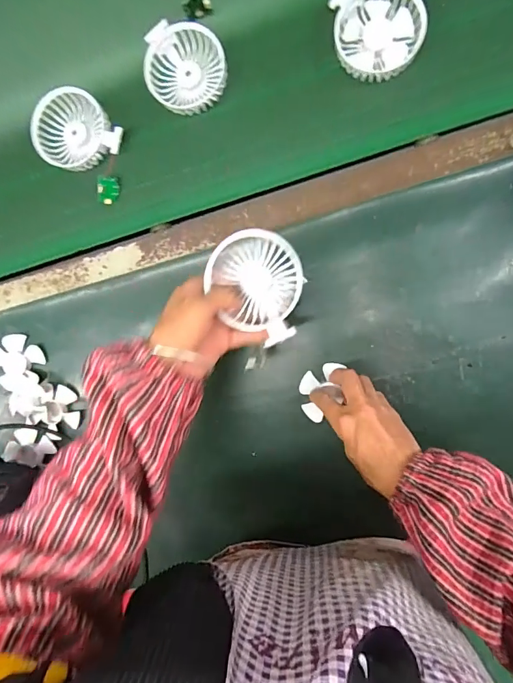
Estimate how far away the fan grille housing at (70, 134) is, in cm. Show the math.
Endpoints: (29, 129), (123, 129)
True span: about 11.1 cm
Span in pixels = 123 - 29 = 94 px
Focal length: about 410 px
Distance = focal length * true span / span in pixels = 410 * 11.1 / 94 = 48.4 cm
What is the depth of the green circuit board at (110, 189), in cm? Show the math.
Endpoints: (109, 176), (109, 205)
True span: about 3.6 cm
Span in pixels = 205 - 176 = 29 px
Distance = focal length * true span / span in pixels = 410 * 3.6 / 29 = 50.9 cm
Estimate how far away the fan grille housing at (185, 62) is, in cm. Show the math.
Endpoints: (185, 20), (185, 116)
True span: about 10.8 cm
Span in pixels = 116 - 20 = 96 px
Distance = focal length * true span / span in pixels = 410 * 10.8 / 96 = 46.1 cm
